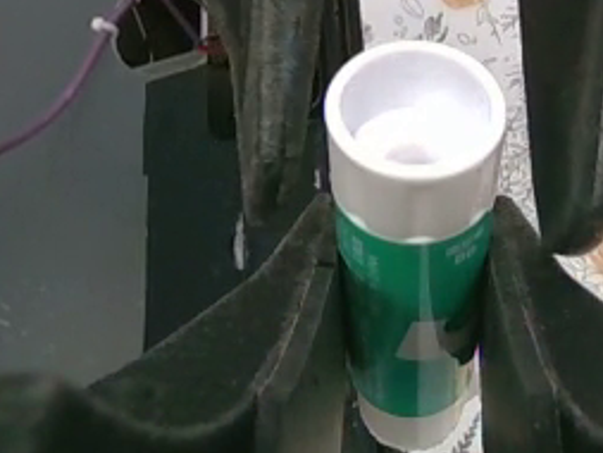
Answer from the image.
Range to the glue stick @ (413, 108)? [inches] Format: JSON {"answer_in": 4.1}
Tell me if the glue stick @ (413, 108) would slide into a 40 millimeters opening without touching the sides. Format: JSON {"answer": true}
